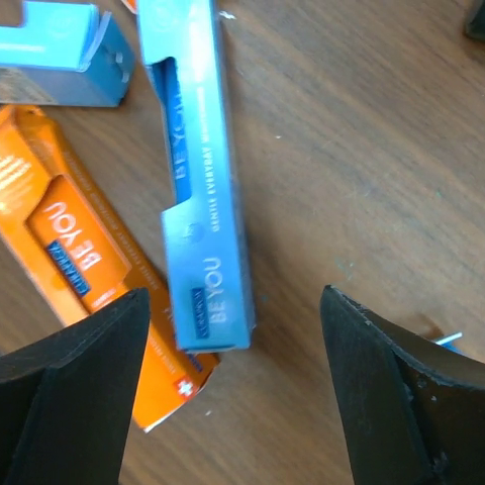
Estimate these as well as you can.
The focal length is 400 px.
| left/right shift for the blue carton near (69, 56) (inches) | 2.8 to the left |
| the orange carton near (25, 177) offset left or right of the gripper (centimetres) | 10.2 to the left |
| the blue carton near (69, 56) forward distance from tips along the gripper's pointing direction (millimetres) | 90 |
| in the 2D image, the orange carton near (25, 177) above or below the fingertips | above |
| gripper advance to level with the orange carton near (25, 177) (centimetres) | 6.8 |
